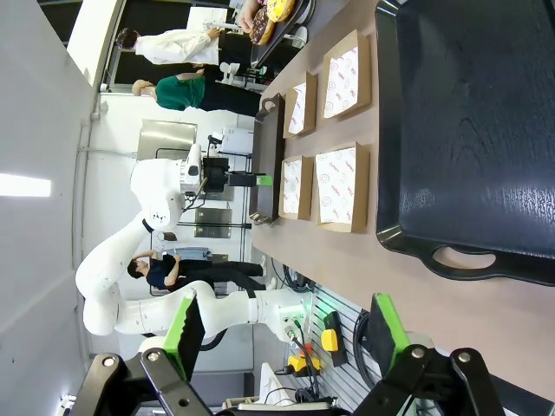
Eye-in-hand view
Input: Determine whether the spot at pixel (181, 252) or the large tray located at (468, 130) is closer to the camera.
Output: The large tray located at (468, 130).
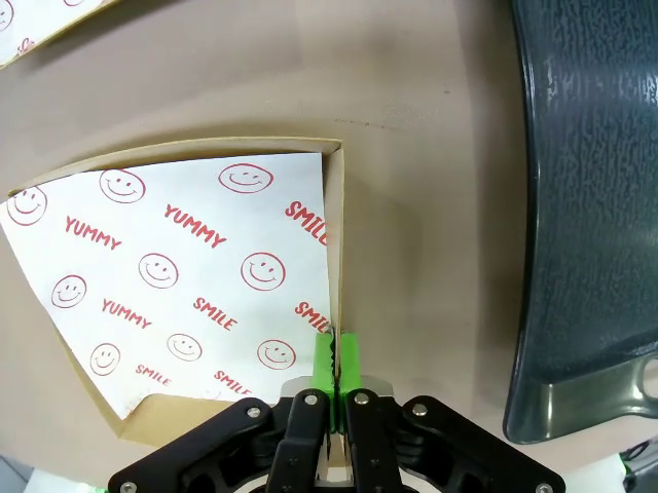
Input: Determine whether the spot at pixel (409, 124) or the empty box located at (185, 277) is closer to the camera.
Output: The spot at pixel (409, 124).
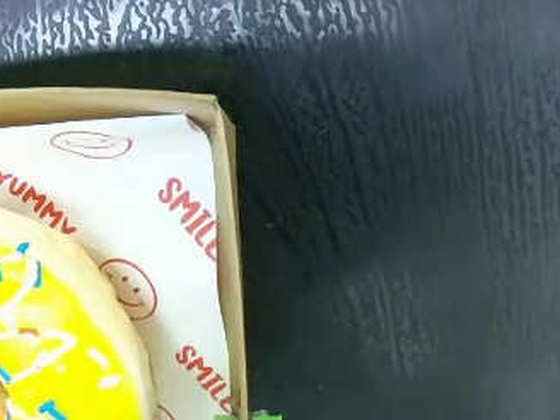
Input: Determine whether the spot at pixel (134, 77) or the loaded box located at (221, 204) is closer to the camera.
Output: The loaded box located at (221, 204).
